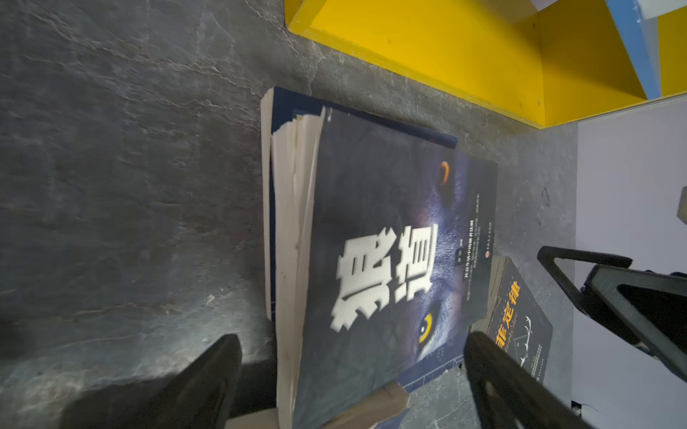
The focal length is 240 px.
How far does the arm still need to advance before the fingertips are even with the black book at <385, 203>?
Roughly 2.3 inches.
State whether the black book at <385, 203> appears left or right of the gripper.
Right.
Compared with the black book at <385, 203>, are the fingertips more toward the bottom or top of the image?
Bottom.
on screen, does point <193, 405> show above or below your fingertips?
Below.
